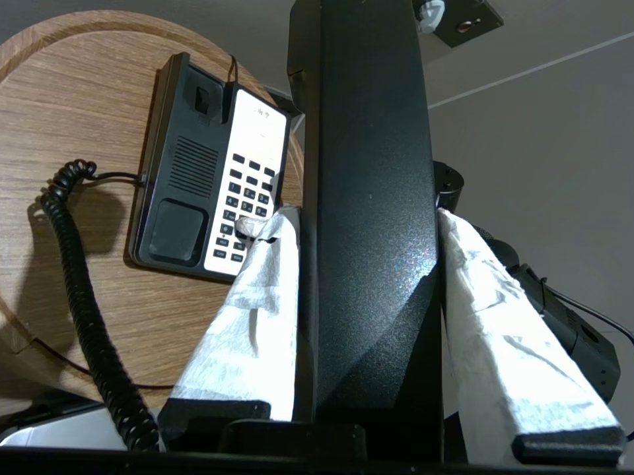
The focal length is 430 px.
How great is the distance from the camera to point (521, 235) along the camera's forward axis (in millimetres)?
853

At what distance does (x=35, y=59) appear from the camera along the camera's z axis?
388mm

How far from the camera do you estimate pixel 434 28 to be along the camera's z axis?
61.5 centimetres

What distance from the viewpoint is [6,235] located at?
1.142 feet

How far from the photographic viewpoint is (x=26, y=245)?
35.9 centimetres

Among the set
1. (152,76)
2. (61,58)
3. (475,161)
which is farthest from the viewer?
(475,161)

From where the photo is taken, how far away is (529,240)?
2.763 feet

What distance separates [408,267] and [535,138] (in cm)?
87.9

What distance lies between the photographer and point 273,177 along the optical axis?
51.4cm

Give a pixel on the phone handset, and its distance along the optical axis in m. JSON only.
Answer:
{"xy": [366, 198], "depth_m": 0.110}

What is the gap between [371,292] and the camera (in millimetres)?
100

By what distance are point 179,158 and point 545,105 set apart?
0.743 metres

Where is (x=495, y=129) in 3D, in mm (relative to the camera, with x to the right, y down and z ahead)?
(385, -231, 905)

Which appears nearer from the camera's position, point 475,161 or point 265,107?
point 265,107

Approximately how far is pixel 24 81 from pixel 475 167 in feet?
2.689

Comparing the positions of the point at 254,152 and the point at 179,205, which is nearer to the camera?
the point at 179,205

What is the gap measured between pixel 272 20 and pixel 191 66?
0.232 meters

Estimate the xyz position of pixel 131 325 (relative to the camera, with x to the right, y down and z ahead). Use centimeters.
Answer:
(-17.9, 8.6, 41.6)
